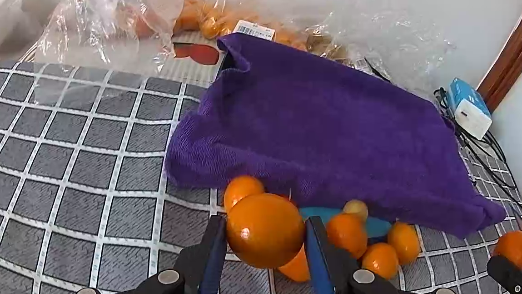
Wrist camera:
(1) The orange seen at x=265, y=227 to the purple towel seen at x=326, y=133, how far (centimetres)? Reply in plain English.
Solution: Taking depth into account, the orange seen at x=265, y=227 and the purple towel seen at x=326, y=133 are 21.6 centimetres apart.
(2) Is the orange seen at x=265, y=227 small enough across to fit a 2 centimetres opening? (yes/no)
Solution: No
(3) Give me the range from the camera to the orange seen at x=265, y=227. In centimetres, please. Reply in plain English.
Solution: In this image, the depth of the orange seen at x=265, y=227 is roughly 10.7 centimetres.
